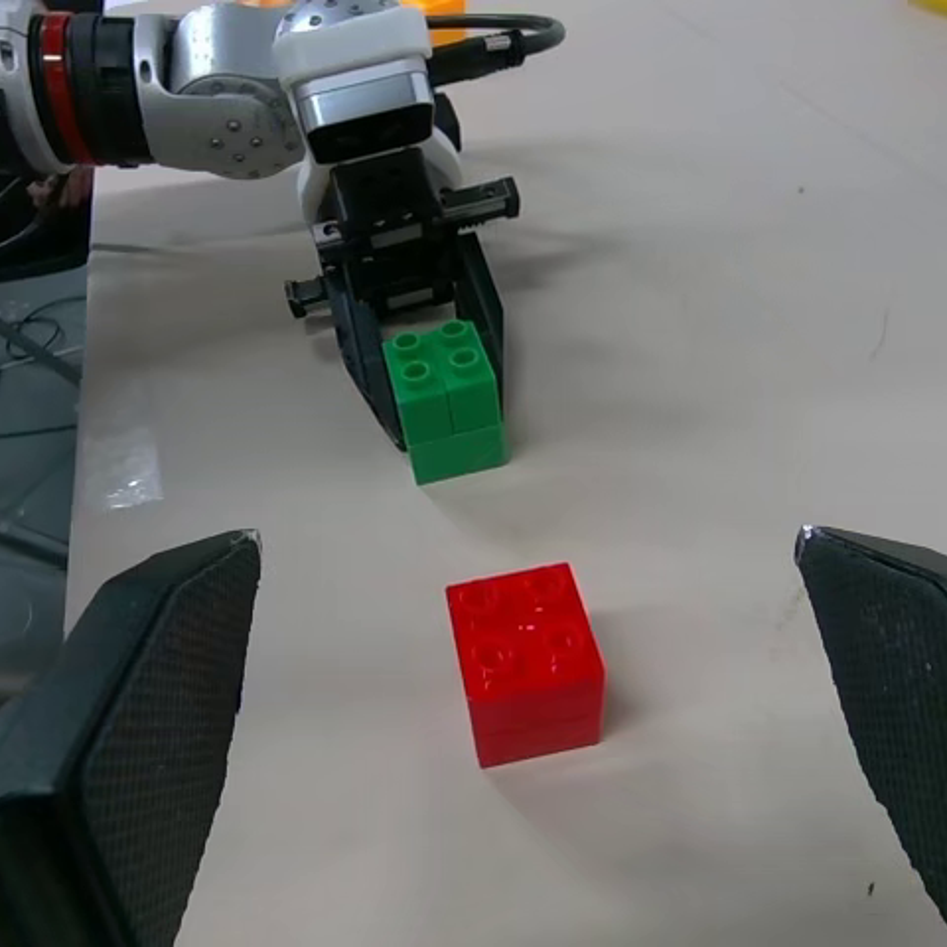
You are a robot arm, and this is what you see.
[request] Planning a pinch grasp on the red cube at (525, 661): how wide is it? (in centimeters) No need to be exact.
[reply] Roughly 3 centimeters.
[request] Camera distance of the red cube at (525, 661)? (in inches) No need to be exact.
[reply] The depth is 6 inches.
